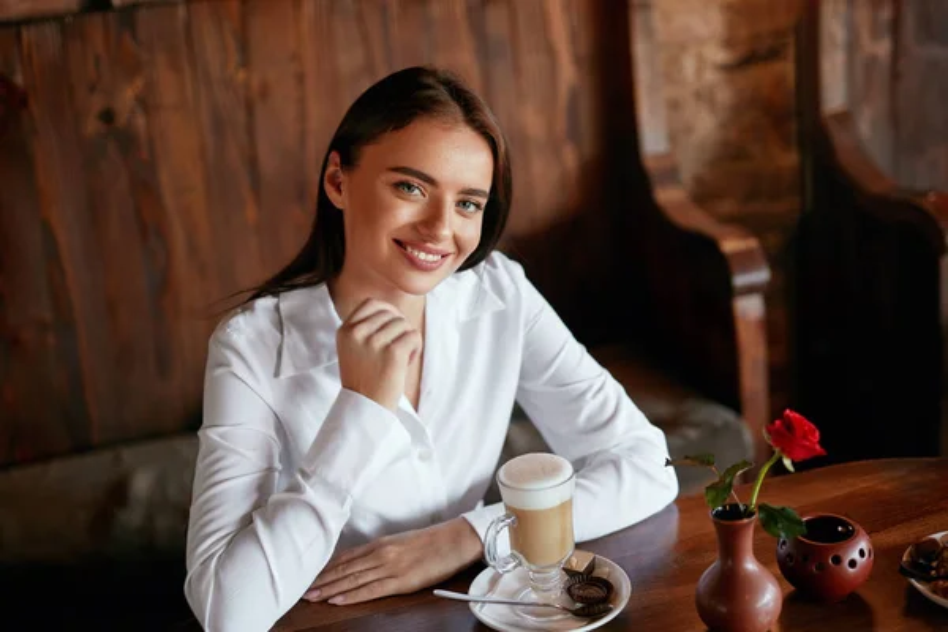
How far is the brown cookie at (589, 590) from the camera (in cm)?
112.1
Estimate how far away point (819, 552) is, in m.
1.060
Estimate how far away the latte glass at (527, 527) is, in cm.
113.7
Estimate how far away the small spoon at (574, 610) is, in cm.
110.0
